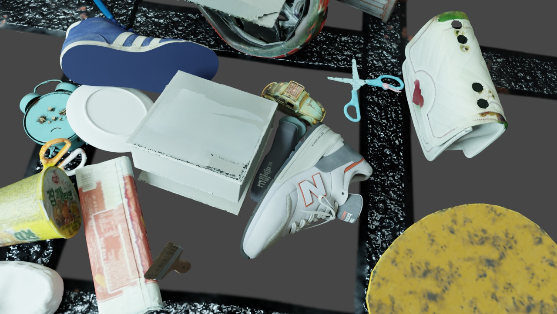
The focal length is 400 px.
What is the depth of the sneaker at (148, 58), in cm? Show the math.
Opposite edges: (62, 46), (217, 72)
Physical size parallel to the image plane ≈ 25.6 cm
Apparent size = √((217 - 62)² + (72 - 46)²) = 157 px
Distance = focal length × physical size / apparent size = 400 × 25.6 / 157 = 65.2 cm
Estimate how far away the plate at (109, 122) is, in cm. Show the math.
Opposite edges: (66, 105), (152, 105)
Physical size parallel to the image plane ≈ 13.2 cm
Apparent size = 152 - 66 = 86 px
Distance = focal length × physical size / apparent size = 400 × 13.2 / 86 = 61.4 cm
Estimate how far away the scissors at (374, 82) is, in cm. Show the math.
Opposite edges: (345, 116), (399, 78)
Physical size parallel to the image plane ≈ 11.5 cm
Apparent size = √((399 - 345)² + (116 - 78)²) = 66 px
Distance = focal length × physical size / apparent size = 400 × 11.5 / 66 = 69.7 cm
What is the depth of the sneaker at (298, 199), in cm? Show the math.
Opposite edges: (335, 132), (248, 258)
Physical size parallel to the image plane ≈ 21.6 cm
Apparent size = √((335 - 248)² + (258 - 132)²) = 153 px
Distance = focal length × physical size / apparent size = 400 × 21.6 / 153 = 56.5 cm
